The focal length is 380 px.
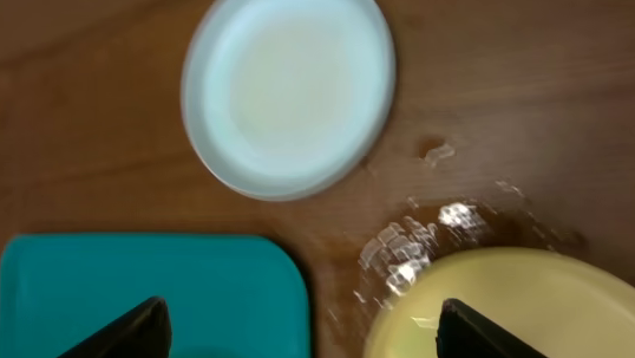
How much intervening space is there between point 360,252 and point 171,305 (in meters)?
0.191

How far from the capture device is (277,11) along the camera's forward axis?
0.322 m

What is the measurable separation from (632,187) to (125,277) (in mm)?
413

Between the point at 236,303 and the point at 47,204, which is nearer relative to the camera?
the point at 236,303

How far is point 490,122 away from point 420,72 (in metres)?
0.059

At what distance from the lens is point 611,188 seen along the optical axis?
0.745 feet

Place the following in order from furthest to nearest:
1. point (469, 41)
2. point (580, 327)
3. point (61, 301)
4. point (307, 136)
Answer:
point (61, 301)
point (307, 136)
point (469, 41)
point (580, 327)

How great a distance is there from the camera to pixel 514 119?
0.249 meters

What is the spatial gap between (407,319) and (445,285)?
0.111ft

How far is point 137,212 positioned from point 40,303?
0.609 feet

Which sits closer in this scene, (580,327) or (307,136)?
(580,327)

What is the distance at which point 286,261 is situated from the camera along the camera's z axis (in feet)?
0.978

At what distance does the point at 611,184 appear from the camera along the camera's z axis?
0.745 feet

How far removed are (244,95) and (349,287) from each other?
0.183 m

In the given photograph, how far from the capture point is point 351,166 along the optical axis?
0.290 meters

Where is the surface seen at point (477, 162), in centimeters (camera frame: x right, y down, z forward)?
(10.5, -1.1, 25.6)

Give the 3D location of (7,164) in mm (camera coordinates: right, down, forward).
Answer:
(-402, -18, 477)

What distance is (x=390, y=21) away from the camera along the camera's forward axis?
28.5cm

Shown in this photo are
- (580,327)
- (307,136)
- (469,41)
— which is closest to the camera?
(580,327)

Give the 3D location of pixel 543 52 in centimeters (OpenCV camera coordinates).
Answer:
(14.2, -7.9, 24.4)

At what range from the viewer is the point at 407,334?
0.254 meters

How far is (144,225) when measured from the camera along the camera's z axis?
1.224 ft
